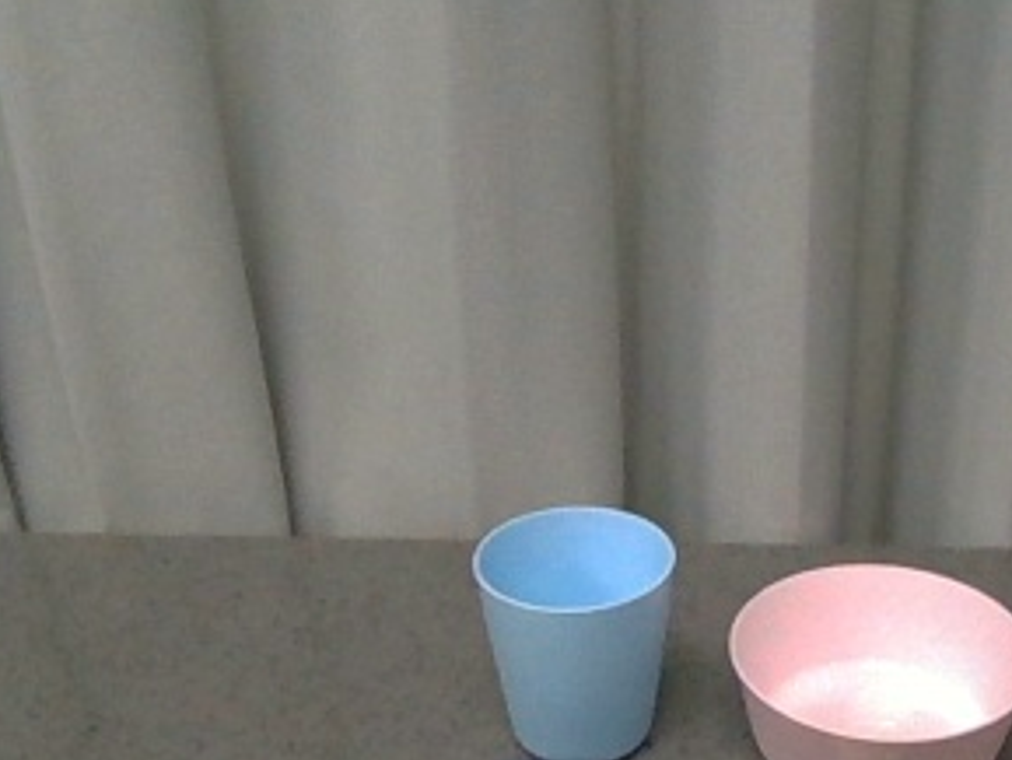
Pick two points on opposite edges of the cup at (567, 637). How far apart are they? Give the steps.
True size ≈ 6.6 cm
Edges: (488, 637), (663, 637)
Size in the image = 663 - 488 = 175 px
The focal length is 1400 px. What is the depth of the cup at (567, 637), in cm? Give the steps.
Distance from the camera = focal length × true size / size in the image = 1400 × 6.6 / 175 = 52.8 cm
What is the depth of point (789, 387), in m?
0.672
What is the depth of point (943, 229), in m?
0.657
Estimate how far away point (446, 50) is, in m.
0.580
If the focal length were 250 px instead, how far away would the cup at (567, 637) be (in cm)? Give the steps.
Distance from the camera = focal length × true size / size in the image = 250 × 6.6 / 175 = 9.4 cm
